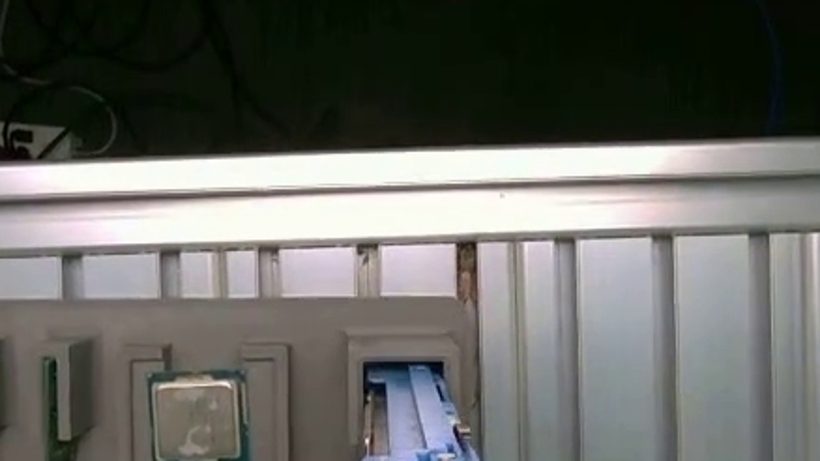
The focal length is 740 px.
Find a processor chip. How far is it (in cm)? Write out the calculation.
Location: (199, 430)
Edges: (152, 421), (242, 418)
Size in pixels = √((242 − 152)² + (421 − 418)²) = 90 px
Actual size ≈ 3.4 cm
Depth = focal length × actual size / size in pixels = 740 × 3.4 / 90 = 28.0 cm
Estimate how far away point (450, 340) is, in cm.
27.5
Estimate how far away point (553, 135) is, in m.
1.141
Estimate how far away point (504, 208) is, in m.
0.301
